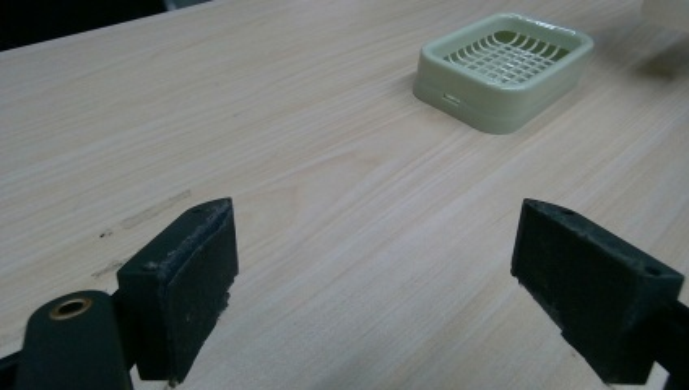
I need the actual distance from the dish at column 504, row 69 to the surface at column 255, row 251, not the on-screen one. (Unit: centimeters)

Straight line: 22.9 centimeters.

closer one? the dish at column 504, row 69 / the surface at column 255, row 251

The surface at column 255, row 251 is closer to the camera.

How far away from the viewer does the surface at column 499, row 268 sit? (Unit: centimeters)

17.3 centimeters or so.

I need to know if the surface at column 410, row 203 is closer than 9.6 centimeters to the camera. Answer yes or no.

no

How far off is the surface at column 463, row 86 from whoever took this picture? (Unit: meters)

I'd say 0.239 meters.

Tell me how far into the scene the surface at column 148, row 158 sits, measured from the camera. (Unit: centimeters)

23.3 centimeters.

